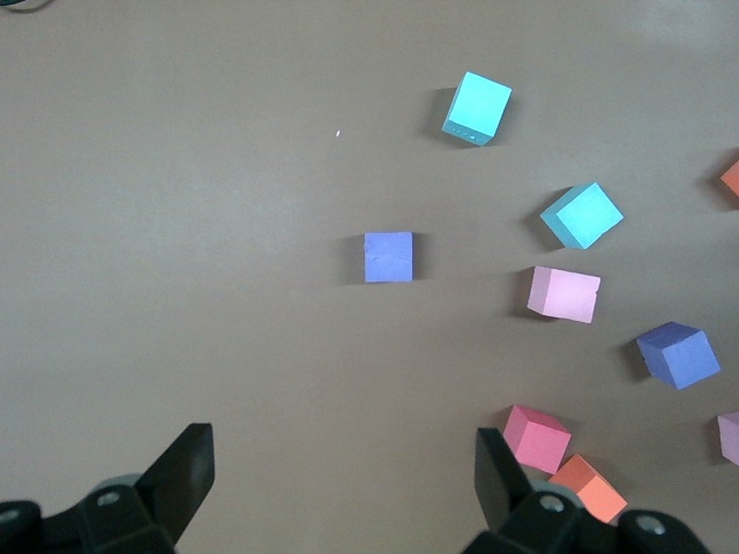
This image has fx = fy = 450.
If you numbered the purple block near <678, 354> and the pink cube near <537, 439> from left to right, which would get number 1: the pink cube near <537, 439> or the purple block near <678, 354>?
A. the purple block
B. the pink cube
Answer:
B
Turn the image a quarter turn counterclockwise. Which of the pink block near <562, 294> or the pink cube near <537, 439> would then be further left?
A. the pink block
B. the pink cube
Answer:
A
If I drag the purple block near <678, 354> straight away from the pink cube near <537, 439>, which way does it move in the image, left or right?
A. left
B. right
Answer:
B
If you stood in front of the camera facing into its lens, which hand would be on the side of the pink block near <562, 294>: right or left?
A. right
B. left
Answer:
B
